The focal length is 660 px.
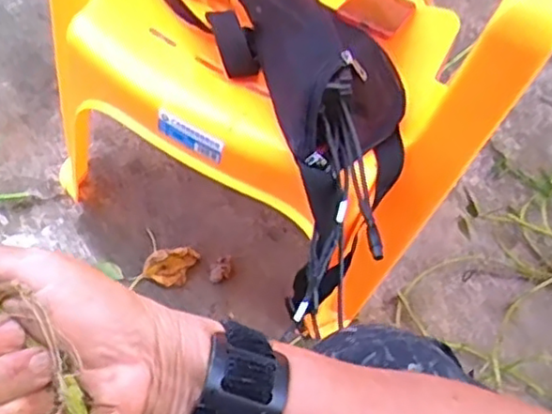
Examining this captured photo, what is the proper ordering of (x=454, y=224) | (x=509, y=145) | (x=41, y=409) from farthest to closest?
(x=509, y=145)
(x=454, y=224)
(x=41, y=409)

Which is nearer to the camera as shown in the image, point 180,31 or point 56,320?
point 56,320

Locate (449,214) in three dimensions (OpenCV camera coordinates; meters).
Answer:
(0.265, 0.014, 1.079)

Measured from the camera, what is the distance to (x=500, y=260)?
105.9 centimetres

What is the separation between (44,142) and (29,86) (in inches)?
4.89

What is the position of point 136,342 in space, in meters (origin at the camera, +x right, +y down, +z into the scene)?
(-0.056, 0.054, 0.260)

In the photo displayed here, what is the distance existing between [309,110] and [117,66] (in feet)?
0.751

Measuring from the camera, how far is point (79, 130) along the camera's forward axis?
909mm

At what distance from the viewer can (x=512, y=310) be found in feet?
3.298

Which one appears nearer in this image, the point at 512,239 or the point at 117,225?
the point at 117,225

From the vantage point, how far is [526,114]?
1.274 metres

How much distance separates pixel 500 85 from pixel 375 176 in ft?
0.447

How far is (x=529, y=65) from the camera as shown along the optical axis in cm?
58.5

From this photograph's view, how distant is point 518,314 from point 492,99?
0.465 metres

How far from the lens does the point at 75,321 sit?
0.805 feet

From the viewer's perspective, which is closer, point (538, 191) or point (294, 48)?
point (294, 48)

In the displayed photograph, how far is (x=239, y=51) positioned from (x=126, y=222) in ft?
1.203

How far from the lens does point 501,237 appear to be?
112.1 centimetres

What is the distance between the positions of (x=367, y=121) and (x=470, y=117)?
9.7 centimetres

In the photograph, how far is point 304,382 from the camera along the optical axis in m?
0.281

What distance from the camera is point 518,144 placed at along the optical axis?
1224mm

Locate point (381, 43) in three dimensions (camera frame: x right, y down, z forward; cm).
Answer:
(11.1, -17.4, 76.1)

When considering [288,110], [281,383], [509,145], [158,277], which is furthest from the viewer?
[509,145]
